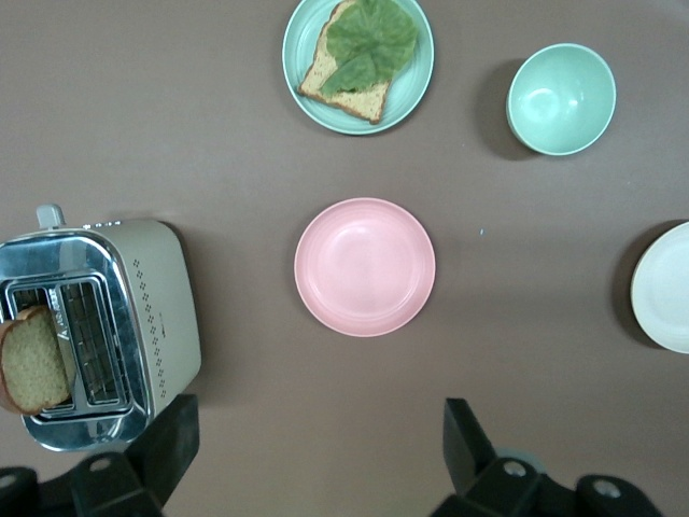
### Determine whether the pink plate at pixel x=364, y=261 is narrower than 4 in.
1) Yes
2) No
2)

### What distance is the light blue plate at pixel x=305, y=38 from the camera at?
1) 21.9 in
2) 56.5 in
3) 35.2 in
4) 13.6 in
1)

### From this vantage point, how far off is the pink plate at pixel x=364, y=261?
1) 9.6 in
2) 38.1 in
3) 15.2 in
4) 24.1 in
4)

